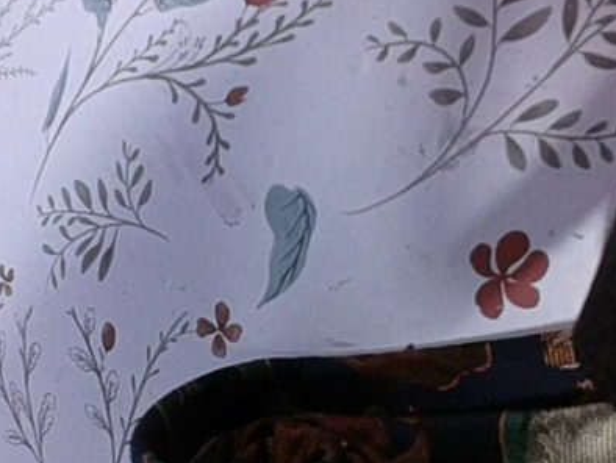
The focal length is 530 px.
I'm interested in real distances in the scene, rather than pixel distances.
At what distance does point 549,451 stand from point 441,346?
3.1 centimetres

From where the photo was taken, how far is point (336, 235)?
116mm

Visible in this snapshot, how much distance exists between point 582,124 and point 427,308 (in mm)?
49

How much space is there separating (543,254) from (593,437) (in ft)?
0.120

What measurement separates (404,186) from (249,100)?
0.045 m

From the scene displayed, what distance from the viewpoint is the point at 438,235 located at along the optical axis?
107 mm

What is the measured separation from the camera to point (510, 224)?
10.1 centimetres

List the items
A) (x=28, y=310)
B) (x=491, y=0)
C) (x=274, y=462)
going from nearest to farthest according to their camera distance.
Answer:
(x=274, y=462)
(x=491, y=0)
(x=28, y=310)

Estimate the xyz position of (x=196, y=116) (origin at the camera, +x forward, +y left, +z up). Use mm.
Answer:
(135, 29, 30)

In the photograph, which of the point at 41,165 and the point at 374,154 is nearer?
the point at 374,154

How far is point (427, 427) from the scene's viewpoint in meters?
0.095

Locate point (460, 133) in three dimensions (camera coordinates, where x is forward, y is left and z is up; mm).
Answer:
(106, -32, 20)

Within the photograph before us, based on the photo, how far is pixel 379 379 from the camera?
0.107 meters

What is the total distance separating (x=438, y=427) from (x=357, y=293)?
3.4cm

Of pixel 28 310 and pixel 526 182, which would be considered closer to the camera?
pixel 526 182

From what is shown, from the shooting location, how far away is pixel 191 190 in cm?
13.3

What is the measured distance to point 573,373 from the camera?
8.7cm

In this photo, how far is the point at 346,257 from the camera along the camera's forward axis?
115 millimetres

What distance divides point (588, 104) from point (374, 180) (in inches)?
1.90

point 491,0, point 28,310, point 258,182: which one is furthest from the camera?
point 28,310

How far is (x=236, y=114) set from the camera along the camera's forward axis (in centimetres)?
12.9

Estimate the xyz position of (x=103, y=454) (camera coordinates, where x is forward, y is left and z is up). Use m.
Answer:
(0.141, 0.061, -0.066)

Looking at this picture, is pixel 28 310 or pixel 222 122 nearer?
pixel 222 122
